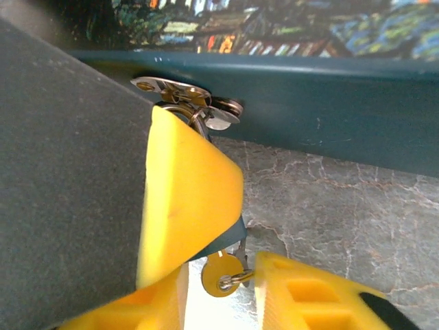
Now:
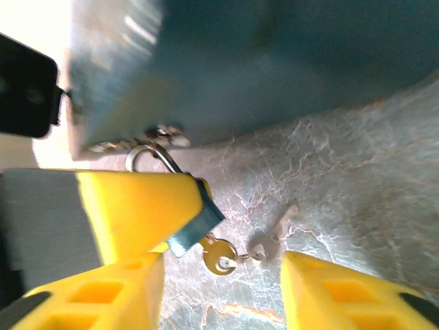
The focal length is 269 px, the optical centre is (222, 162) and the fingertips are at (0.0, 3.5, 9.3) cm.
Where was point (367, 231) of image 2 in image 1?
[330, 239]
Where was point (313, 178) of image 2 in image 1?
[294, 183]
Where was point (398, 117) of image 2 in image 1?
[386, 162]
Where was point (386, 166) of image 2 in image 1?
[365, 193]
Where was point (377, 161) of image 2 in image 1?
[359, 188]
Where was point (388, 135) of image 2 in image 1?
[374, 172]
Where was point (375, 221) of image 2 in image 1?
[340, 232]
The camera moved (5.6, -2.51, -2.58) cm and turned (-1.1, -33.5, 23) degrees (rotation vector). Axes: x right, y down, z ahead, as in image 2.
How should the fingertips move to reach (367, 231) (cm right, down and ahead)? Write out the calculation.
In image 1: (330, 239)
Lens distortion: small
With the camera's turn undone = (330, 239) rotated by (1.1, 33.5, -23) degrees = (652, 157)
Shift in x = 652 - 367 = 285 px
Pixels from centre = 652 - 222 = 430 px
Depth = (focal length * move right - pixels from centre * move ahead) / shift = (269 * 5.6 - 430 * (-2.58)) / 285 = (1506.4 - (-1109.4)) / 285 = 2615.8 / 285 = 9.2 cm
Right of the camera = (x - centre x) * depth / focal length = (367 - 222) * 9.2 / 269 = 5.0 cm
Down from the camera = (y - centre y) * depth / focal length = (231 - 162) * 9.2 / 269 = 2.4 cm
From the fingertips = (right, down, depth) - fingertips = (5.0, 2.4, 9.2) - (0.0, 3.5, 9.3) = (5.0, -1.1, -0.1) cm
Would closing now pinch that exact spot? maybe
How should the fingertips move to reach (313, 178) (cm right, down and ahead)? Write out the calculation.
In image 1: (294, 183)
Lens distortion: small
With the camera's turn undone = (294, 183) rotated by (1.1, 33.5, -23) degrees = (523, 101)
Shift in x = 523 - 313 = 210 px
Pixels from centre = 523 - 222 = 301 px
Depth = (focal length * move right - pixels from centre * move ahead) / shift = (269 * 5.6 - 301 * (-2.58)) / 210 = (1506.4 - (-776.58)) / 210 = 2282.98 / 210 = 10.9 cm
Right of the camera = (x - centre x) * depth / focal length = (313 - 222) * 10.9 / 269 = 3.7 cm
Down from the camera = (y - centre y) * depth / focal length = (178 - 162) * 10.9 / 269 = 0.6 cm
From the fingertips = (right, down, depth) - fingertips = (3.7, 0.6, 10.9) - (0.0, 3.5, 9.3) = (3.7, -2.9, 1.6) cm
Would closing now pinch that exact spot? no
